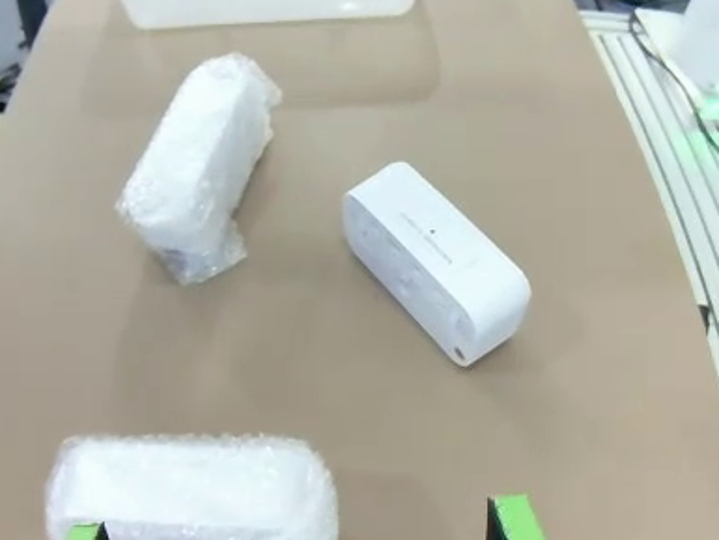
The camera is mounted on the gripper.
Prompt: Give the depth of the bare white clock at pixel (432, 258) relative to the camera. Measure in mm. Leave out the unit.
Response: 416

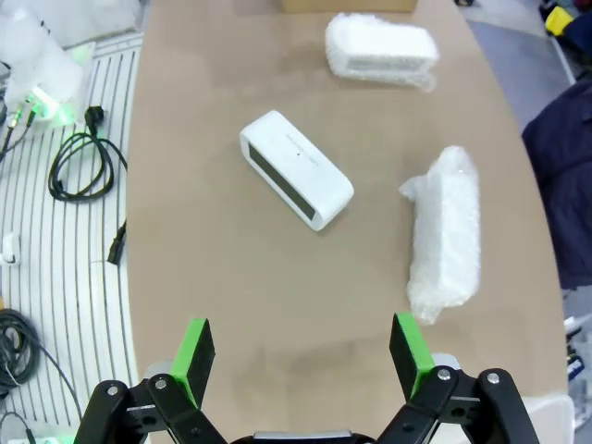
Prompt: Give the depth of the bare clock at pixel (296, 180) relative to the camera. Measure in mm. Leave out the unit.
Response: 338

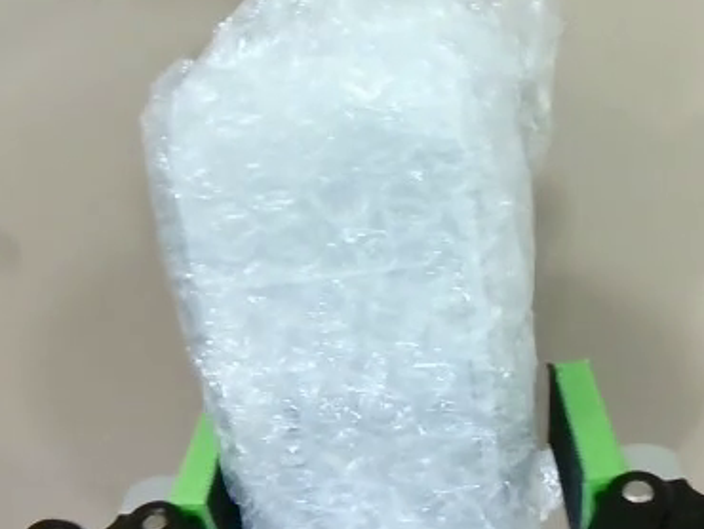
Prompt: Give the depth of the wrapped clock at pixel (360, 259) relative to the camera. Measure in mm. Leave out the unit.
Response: 100

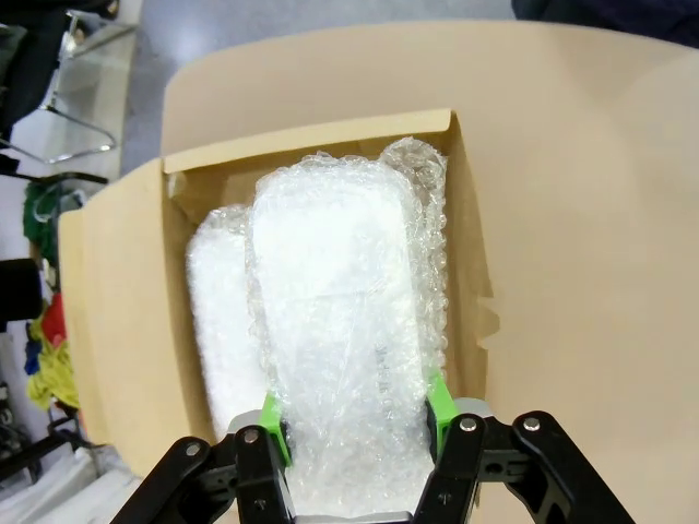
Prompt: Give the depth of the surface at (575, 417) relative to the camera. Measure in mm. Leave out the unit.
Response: 282

